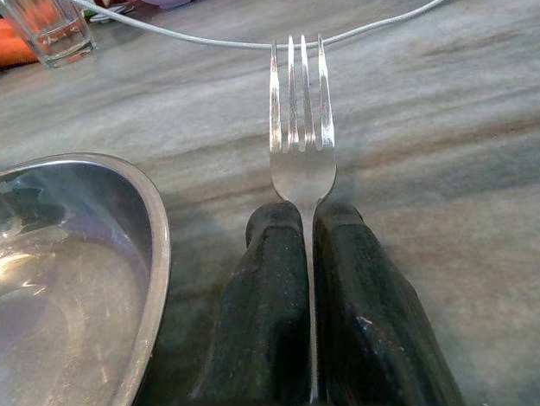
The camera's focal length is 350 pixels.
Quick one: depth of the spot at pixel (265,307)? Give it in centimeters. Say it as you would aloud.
Six centimetres
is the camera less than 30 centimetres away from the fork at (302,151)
Yes
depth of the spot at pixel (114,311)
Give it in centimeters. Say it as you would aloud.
Eleven centimetres
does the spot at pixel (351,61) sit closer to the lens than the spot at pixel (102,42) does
Yes
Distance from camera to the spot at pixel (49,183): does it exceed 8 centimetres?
Yes
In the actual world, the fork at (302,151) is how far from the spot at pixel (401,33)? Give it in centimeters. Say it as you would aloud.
Thirteen centimetres
